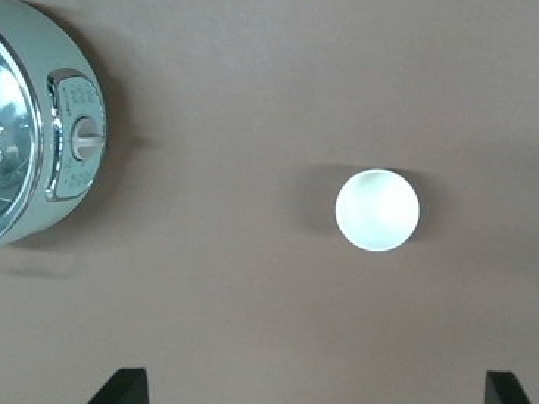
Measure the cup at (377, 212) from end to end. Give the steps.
True span ≈ 7.7 cm
Edges: (377, 168), (377, 251)
Span in the image = 251 - 168 = 83 px
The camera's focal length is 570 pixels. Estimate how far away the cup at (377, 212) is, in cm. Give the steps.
Distance = focal length × true span / span in the image = 570 × 7.7 / 83 = 52.9 cm
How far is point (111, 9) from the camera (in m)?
0.585
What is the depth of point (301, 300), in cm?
63.3
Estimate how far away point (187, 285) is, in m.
0.635
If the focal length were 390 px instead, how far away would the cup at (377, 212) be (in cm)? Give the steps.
Distance = focal length × true span / span in the image = 390 × 7.7 / 83 = 36.2 cm
